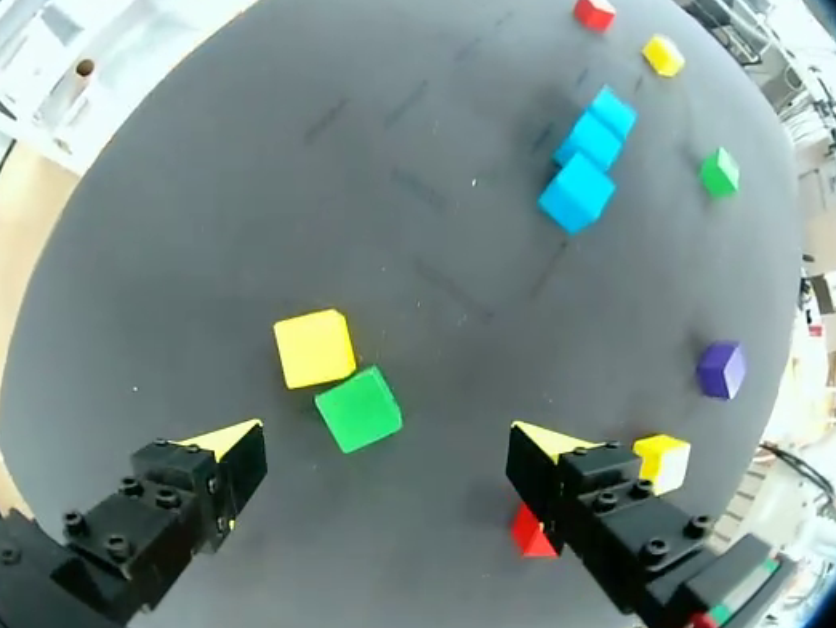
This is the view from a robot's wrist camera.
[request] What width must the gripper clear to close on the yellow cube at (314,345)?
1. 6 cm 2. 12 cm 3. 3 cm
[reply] 3
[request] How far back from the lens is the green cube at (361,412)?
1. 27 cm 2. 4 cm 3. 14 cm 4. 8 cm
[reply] 3
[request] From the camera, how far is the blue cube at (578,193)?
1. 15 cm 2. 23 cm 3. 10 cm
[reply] 1
